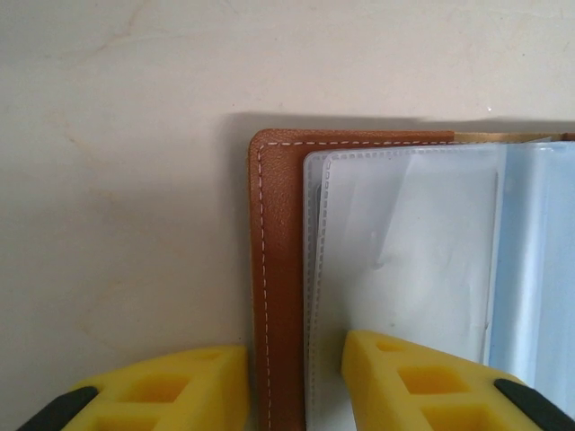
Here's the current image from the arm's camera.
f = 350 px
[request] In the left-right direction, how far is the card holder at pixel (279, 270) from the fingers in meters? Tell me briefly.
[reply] 0.003 metres to the left.
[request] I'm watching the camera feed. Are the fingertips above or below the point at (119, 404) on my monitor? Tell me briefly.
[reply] In the shot, the fingertips are above the point at (119, 404).
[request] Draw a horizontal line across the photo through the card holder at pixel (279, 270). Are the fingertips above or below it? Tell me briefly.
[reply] The fingertips appear below the card holder at pixel (279, 270) in the photo.
